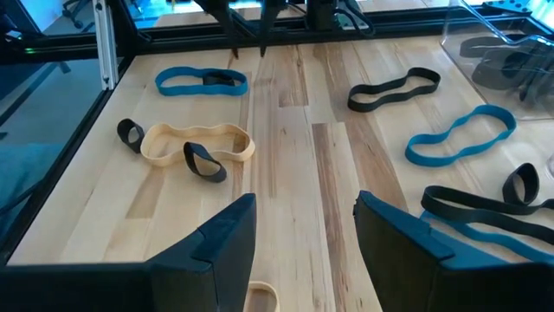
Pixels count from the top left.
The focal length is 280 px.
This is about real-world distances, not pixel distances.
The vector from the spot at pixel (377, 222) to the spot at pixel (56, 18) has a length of 3463 millimeters.
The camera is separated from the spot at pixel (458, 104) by 388 millimeters.
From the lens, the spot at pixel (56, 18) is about 2537 millimeters away.
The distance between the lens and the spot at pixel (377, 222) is 83 millimeters.
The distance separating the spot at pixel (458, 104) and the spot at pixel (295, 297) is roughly 337 millimeters.
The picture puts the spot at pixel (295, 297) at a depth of 239 millimeters.
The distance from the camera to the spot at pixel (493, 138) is 343 millimeters.
